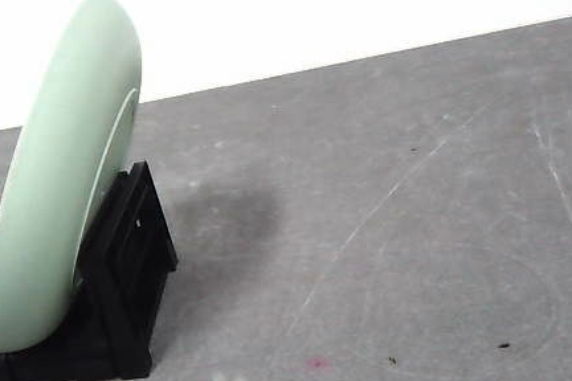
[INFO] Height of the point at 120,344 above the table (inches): 0.9
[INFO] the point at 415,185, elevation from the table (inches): 0.0
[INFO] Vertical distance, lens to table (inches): 8.4
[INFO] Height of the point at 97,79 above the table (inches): 6.1
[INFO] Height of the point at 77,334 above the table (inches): 1.1
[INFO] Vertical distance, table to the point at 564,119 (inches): 0.0
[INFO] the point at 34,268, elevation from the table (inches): 3.8
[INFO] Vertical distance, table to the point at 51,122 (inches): 5.8
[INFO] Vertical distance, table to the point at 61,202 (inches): 4.7
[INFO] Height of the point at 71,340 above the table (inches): 1.0
